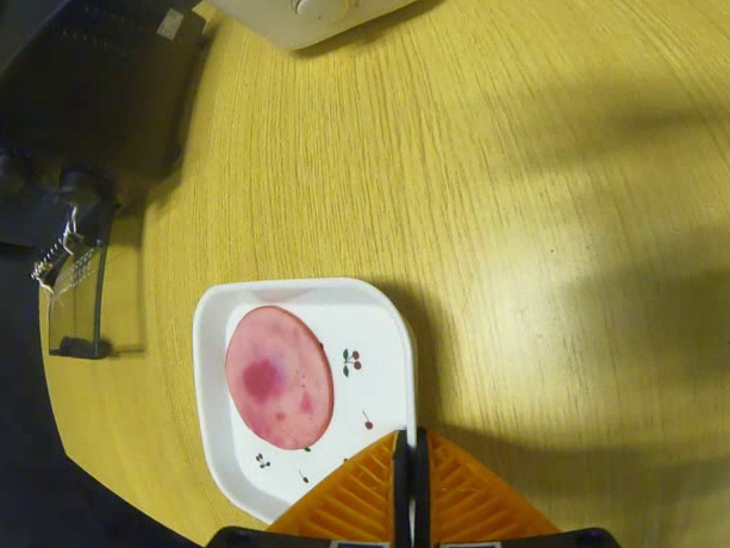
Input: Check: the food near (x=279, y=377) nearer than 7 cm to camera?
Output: No
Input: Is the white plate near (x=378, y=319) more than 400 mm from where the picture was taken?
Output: No
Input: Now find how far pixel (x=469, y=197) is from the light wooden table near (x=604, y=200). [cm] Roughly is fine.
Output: 5 cm
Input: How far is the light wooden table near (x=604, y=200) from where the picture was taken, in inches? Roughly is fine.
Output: 5 in
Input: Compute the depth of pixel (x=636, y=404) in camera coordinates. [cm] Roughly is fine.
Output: 10 cm
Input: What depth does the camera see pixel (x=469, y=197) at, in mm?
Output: 146 mm
